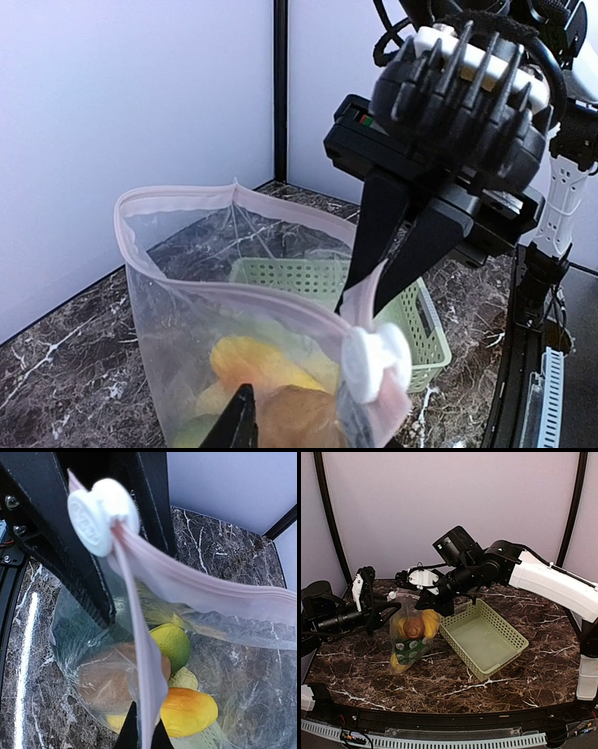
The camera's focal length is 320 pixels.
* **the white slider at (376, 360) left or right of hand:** right
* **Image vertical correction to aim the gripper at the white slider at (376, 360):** up
